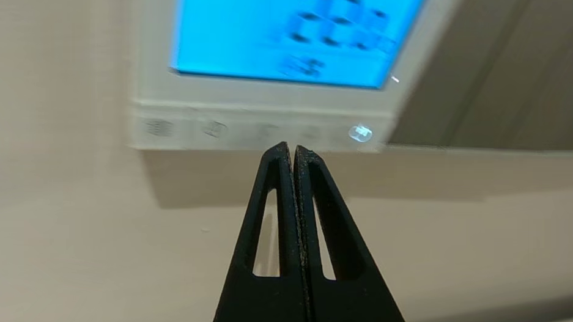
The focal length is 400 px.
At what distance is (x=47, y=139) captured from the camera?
0.416ft

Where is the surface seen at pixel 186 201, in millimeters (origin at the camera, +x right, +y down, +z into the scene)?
(-42, 17, 165)

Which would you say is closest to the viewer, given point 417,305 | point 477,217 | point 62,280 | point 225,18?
point 225,18

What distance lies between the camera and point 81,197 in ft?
0.48

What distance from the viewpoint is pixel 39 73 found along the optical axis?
0.370ft

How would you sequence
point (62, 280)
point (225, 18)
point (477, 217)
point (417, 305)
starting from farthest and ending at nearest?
point (417, 305), point (477, 217), point (62, 280), point (225, 18)

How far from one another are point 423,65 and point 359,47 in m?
0.03

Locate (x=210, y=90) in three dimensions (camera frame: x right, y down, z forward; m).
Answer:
(-0.022, -0.020, 0.115)

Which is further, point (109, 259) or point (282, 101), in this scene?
point (109, 259)

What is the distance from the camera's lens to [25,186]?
5.32 inches

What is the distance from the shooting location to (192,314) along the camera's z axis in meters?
0.22

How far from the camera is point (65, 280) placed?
173 mm

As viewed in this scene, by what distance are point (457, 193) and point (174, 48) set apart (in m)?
0.18

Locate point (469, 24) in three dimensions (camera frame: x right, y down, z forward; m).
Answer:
(0.059, -0.044, 0.133)

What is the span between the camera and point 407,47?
12.7cm

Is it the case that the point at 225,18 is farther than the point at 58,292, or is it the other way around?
the point at 58,292

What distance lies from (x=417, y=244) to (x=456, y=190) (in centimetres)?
4.6

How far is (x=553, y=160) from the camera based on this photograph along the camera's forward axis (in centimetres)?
23.3

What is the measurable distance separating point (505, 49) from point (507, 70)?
0.034 feet

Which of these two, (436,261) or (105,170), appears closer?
(105,170)

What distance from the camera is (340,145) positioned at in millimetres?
144

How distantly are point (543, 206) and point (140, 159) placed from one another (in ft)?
0.83

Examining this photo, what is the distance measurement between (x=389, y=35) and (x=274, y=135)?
0.05 meters
